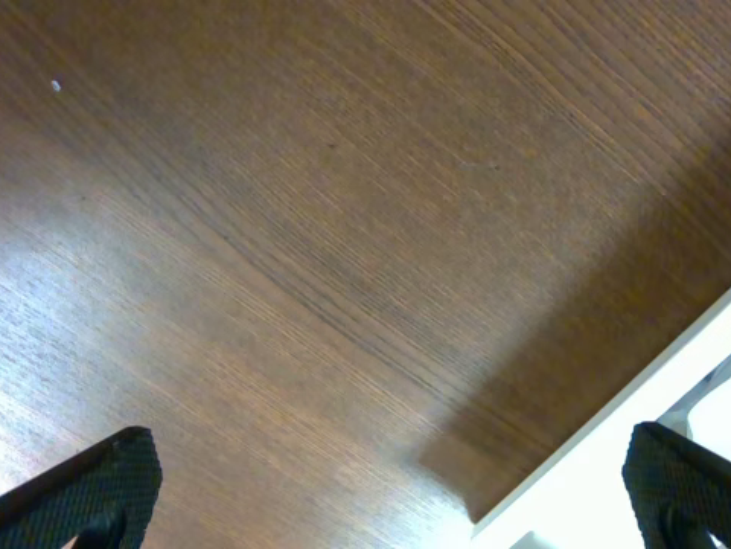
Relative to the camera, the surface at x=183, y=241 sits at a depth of 11.3in.
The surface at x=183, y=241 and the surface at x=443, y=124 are 6.2in apart.
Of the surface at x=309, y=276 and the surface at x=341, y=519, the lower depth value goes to the surface at x=309, y=276.
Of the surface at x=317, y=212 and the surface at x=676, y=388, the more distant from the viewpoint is the surface at x=317, y=212.
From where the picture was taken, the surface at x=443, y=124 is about 9.6in away.
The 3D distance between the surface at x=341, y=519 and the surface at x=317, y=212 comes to 8.2in.
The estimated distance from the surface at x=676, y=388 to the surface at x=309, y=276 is 7.6in.
